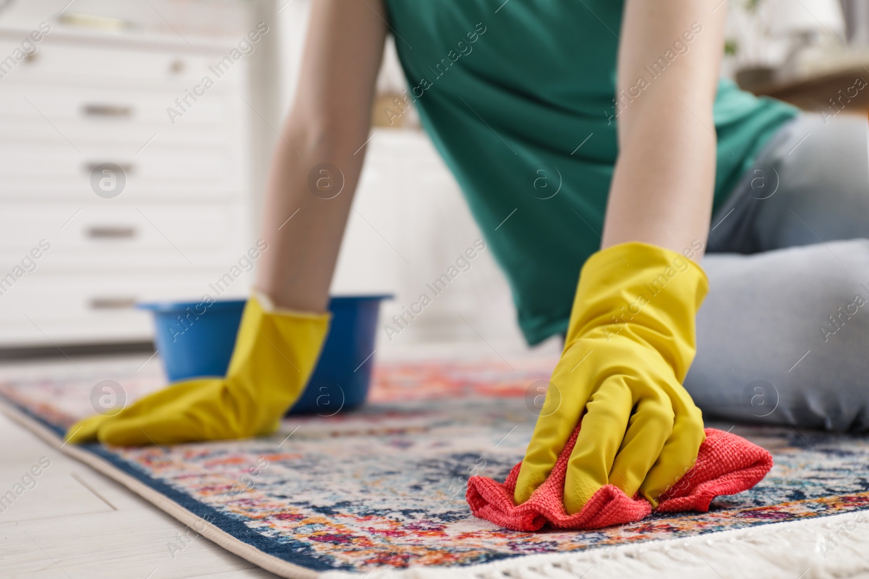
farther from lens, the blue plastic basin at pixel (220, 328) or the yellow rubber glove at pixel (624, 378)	The blue plastic basin
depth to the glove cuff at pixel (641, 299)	104.2cm
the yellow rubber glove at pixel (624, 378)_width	11.9cm
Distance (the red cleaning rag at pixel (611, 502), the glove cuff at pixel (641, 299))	19.0cm
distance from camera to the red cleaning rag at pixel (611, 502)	93.4cm
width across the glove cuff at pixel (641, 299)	10.2cm
